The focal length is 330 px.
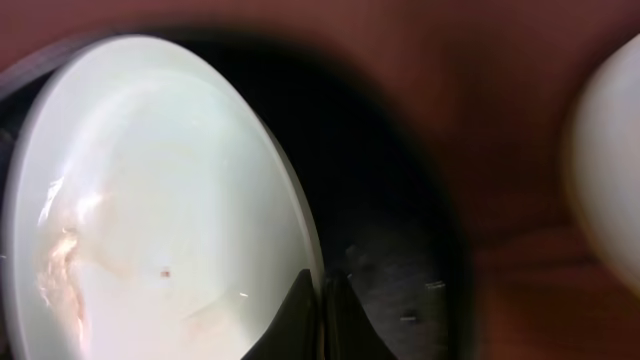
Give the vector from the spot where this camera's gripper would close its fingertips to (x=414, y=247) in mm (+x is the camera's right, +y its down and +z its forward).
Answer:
(59, 7, 102)

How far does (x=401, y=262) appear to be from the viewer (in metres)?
0.20

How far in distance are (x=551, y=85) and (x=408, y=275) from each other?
15.8 cm

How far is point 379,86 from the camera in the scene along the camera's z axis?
220mm

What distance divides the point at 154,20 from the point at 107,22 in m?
0.04

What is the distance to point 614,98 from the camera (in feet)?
0.67

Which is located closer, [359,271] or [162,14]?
[359,271]

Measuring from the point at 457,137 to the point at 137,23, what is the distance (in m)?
0.24

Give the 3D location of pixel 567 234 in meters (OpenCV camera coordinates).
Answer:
(0.152, 0.034, 0.196)

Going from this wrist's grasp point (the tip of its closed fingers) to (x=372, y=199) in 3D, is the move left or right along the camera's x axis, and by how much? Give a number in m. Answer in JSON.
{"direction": "right", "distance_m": 0.035}

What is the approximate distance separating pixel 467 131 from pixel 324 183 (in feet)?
0.33

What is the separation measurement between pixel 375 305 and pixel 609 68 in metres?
0.22

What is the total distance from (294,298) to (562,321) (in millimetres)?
196

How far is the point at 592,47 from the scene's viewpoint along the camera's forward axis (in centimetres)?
21.7

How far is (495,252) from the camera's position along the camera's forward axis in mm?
197

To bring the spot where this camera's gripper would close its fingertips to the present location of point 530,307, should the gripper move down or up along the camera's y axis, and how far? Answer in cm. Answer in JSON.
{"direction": "down", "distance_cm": 4.1}

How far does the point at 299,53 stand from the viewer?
8.69 inches

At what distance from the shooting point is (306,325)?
0.07 m

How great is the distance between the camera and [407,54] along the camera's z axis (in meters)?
0.22

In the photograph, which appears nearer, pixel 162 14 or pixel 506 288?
pixel 506 288

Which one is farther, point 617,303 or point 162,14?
point 162,14

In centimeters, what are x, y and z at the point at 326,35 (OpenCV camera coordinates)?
(0.7, -10.1, 22.9)

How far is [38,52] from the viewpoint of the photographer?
239mm

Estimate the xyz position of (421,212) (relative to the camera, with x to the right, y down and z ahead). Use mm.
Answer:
(64, 21, 200)

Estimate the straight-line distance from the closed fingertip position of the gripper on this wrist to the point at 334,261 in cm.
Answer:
10.3
